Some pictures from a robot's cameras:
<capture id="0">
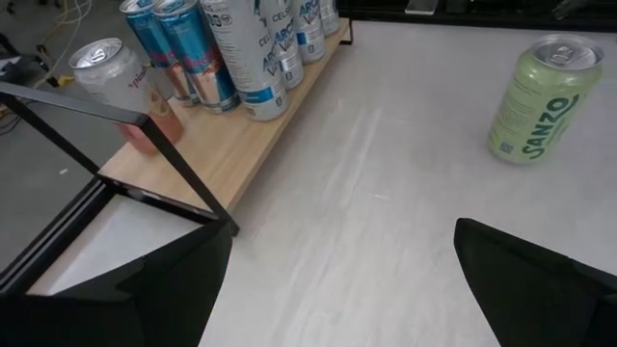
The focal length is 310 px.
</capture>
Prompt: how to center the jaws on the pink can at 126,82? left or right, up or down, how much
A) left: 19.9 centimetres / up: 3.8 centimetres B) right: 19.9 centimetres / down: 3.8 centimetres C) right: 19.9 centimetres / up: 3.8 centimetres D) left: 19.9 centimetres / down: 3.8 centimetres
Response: A

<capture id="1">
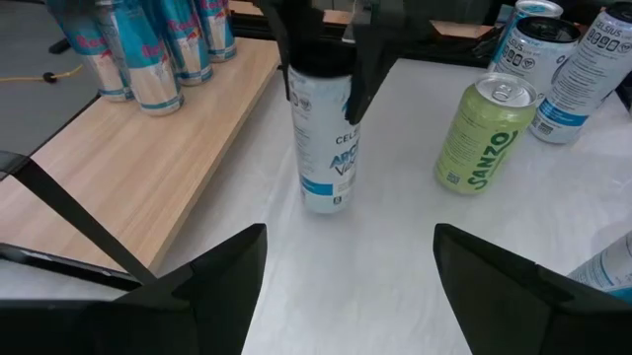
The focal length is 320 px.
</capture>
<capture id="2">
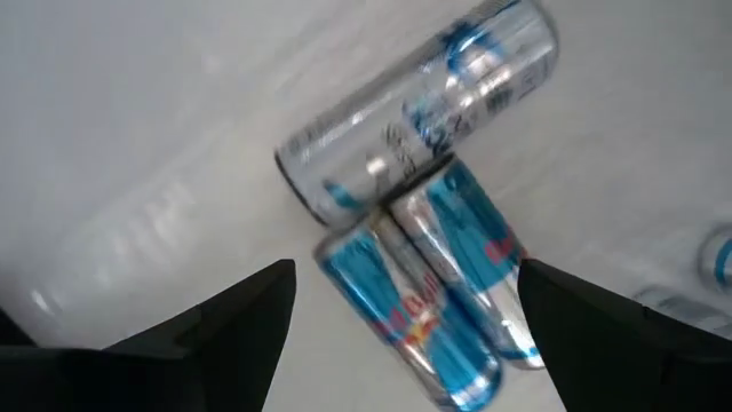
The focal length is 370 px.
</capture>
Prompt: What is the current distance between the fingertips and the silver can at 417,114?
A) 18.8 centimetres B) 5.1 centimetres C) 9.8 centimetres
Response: C

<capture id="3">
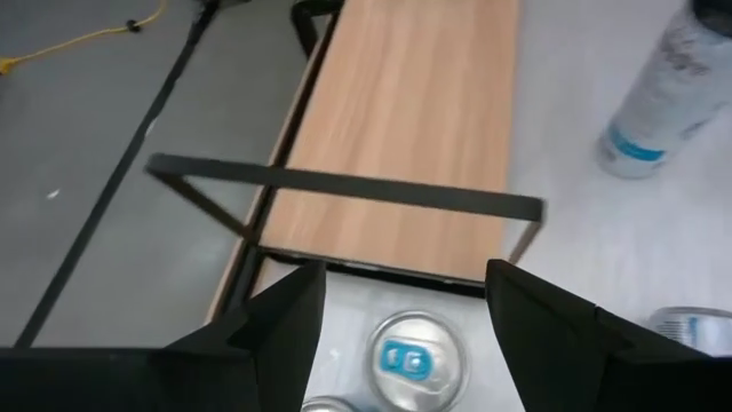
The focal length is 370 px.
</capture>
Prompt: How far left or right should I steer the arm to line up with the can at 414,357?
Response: right: 1.1 centimetres

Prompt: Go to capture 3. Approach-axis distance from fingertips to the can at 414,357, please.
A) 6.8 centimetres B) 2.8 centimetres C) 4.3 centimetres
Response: C

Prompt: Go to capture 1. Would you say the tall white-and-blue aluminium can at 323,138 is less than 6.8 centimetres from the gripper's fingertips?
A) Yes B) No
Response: B

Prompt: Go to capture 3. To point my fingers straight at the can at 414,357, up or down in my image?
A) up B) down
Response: B

